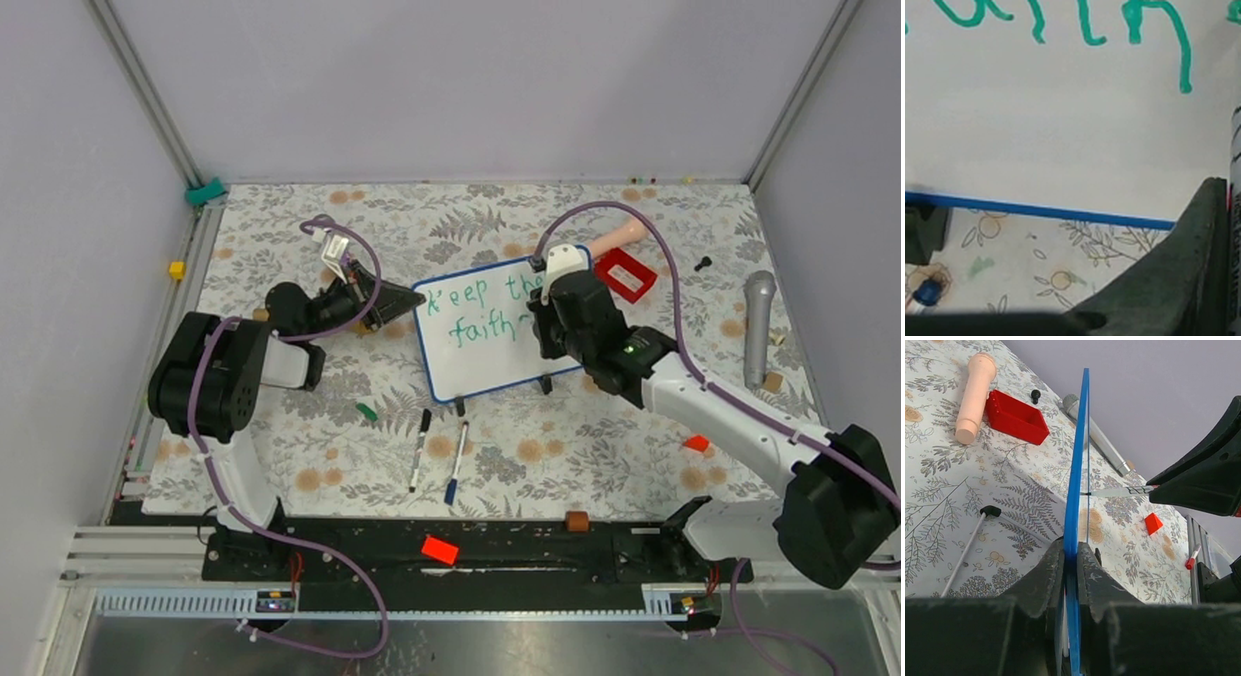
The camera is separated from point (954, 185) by 29.2 cm.
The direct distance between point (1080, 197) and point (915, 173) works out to 6.5 cm.
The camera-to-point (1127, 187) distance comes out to 26.6 cm.
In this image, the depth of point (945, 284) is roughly 32.3 cm.
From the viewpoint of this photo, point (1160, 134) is 23.7 cm away.
